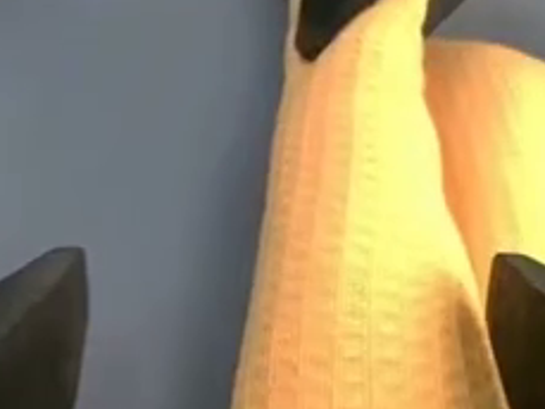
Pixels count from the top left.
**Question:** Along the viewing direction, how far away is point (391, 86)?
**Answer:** 14.1 centimetres

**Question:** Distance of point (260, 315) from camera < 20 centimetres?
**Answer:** yes

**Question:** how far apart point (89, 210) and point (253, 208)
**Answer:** 3.3 centimetres

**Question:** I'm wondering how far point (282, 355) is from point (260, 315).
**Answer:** 0.9 centimetres

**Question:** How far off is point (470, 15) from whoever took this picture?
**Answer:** 23.3 centimetres

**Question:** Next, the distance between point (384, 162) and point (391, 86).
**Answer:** 1.9 centimetres

